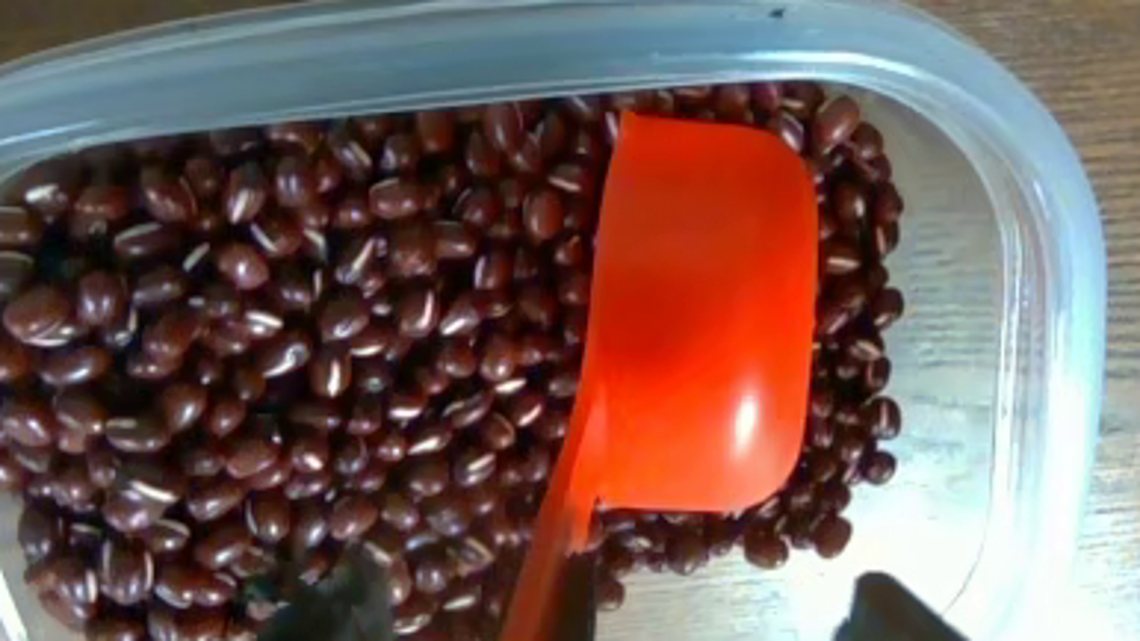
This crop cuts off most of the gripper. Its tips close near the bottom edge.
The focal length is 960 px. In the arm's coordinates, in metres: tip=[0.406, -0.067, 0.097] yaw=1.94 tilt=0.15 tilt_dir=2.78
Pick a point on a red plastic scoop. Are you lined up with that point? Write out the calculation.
Red plastic scoop: at (698, 355)
Going straight down, the gripper lands at: (591, 381)
Gap right in the image ≈ 0.011 m
Gap up in the image ≈ 0.017 m
Image right, in the arm's axes = (cos(yaw), sin(yaw)) = (cos(1.94), sin(1.94)) = (-0.361, 0.933)
Image up, in the arm's axes = (-sin(yaw), cos(yaw)) = (-0.933, -0.361)
Move = gap right × image right + gap up × image up = 0.011 × (-0.361, 0.933) + 0.017 × (-0.933, -0.361) = (-0.020, 0.004) m
Goal = tip + move = (0.406, -0.067) + (-0.020, 0.004) = (0.386, -0.063) m
Length of the move = √((-0.020)² + 0.004²) = 0.02040 m
Lined up (within 0.02 m)? 0.02040 ≥ 0.02, so no
